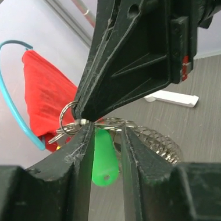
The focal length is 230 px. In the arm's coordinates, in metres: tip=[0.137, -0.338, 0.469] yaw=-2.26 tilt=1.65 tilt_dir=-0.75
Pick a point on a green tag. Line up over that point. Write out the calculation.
Green tag: pixel (103, 158)
Where the gripper would land: (109, 131)
Error right in the image ≈ -0.012 m
Error up in the image ≈ -0.012 m
Image right, in the arm's axes = (cos(yaw), sin(yaw)) = (cos(-2.26), sin(-2.26)) = (-0.636, -0.772)
Image up, in the arm's axes = (-sin(yaw), cos(yaw)) = (0.772, -0.636)
Move = error right * image right + error up * image up = -0.012 * (-0.636, -0.772) + (-0.012) * (0.772, -0.636) = (-0.002, 0.017) m
New position = tip + move = (0.137, -0.338) + (-0.002, 0.017) = (0.135, -0.321) m
Distance to move = sqrt((-0.002)^2 + 0.017^2) = 0.017 m
Lined up before the move (within 0.02 m)? 0.017 < 0.02, so yes
